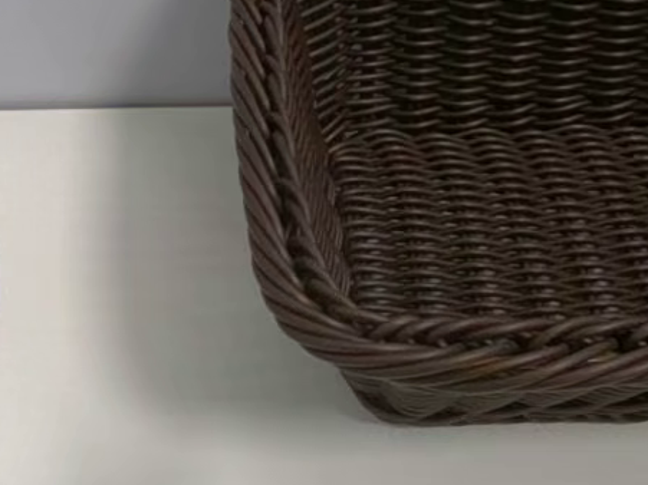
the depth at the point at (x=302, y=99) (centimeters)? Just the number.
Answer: 32.4
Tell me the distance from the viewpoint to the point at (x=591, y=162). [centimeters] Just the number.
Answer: 38.0
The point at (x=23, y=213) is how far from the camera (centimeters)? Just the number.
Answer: 36.5
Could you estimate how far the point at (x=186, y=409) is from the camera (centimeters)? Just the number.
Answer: 31.2
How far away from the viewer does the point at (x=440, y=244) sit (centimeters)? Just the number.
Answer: 34.9
